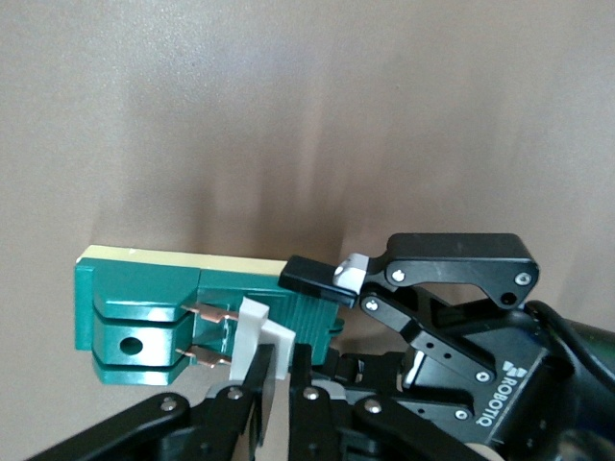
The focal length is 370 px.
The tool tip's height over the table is 4.7 centimeters.
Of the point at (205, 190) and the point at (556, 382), the point at (556, 382) is higher.
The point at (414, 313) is 5.1 centimeters above the table.
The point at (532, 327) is 7.0 centimeters above the table.
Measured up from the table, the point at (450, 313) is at 4.7 centimeters.
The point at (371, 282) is 4.2 centimeters above the table.
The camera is 18.4 centimeters above the table.
